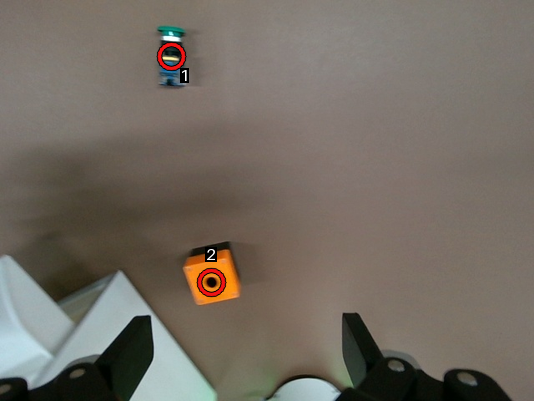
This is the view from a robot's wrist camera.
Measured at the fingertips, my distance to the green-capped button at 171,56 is 412 mm.
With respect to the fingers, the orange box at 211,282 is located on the left.
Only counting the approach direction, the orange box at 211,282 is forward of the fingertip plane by 378 mm.
